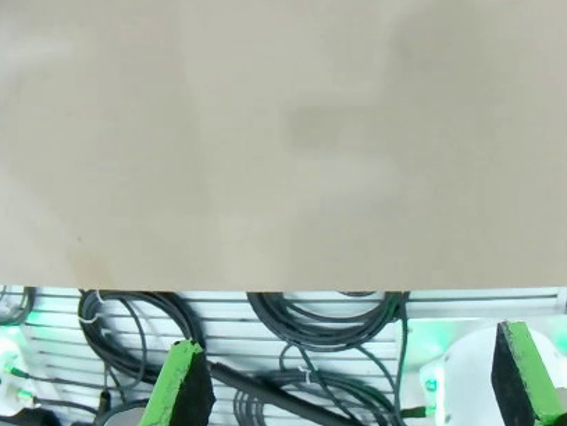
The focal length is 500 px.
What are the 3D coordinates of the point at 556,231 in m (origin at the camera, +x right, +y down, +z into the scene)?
(0.179, 0.011, 0.296)

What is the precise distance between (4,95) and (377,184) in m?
0.298

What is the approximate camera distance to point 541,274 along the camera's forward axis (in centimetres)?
31.4

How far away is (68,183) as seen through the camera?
379 millimetres

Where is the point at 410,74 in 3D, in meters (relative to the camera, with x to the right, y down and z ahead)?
(0.072, -0.081, 0.276)

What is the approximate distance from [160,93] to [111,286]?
185mm

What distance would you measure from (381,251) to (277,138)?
10.4 cm

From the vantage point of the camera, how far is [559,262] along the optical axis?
1.003 ft

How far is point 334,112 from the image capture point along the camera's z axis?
0.982 ft

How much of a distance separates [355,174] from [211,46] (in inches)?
4.75

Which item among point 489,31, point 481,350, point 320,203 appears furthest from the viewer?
point 481,350

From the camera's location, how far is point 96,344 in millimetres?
662

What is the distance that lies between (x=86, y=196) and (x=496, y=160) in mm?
302

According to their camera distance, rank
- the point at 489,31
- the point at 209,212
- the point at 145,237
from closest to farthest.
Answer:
the point at 489,31
the point at 209,212
the point at 145,237

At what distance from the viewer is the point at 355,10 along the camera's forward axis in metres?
0.267

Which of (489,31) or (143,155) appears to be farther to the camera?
(143,155)

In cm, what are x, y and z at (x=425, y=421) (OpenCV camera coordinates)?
(18.2, 27.3, 60.0)

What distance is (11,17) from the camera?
0.321 meters

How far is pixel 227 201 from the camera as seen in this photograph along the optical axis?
34.9cm

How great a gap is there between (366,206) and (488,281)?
10.3 centimetres

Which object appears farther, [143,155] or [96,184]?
[96,184]

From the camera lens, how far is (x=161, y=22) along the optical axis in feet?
0.980

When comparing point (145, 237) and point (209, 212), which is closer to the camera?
point (209, 212)
